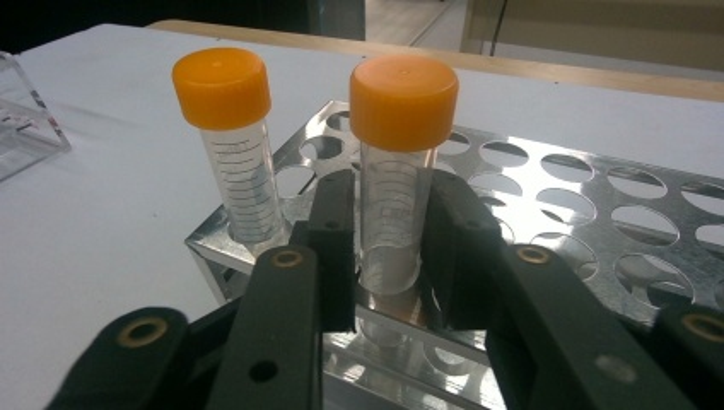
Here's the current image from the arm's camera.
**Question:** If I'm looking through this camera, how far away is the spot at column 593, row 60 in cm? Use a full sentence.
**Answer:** The spot at column 593, row 60 is at a depth of 135.2 centimetres.

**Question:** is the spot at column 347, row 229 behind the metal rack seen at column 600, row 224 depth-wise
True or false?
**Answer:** False

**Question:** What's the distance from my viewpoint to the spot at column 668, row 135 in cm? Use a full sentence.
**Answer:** The spot at column 668, row 135 sits 28.5 centimetres from the camera.

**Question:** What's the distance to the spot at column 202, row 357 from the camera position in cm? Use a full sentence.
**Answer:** The estimated depth of the spot at column 202, row 357 from the camera is 6.2 centimetres.

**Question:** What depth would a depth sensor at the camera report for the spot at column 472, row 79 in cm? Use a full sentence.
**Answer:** From where the picture was taken, the spot at column 472, row 79 is about 36.4 centimetres away.

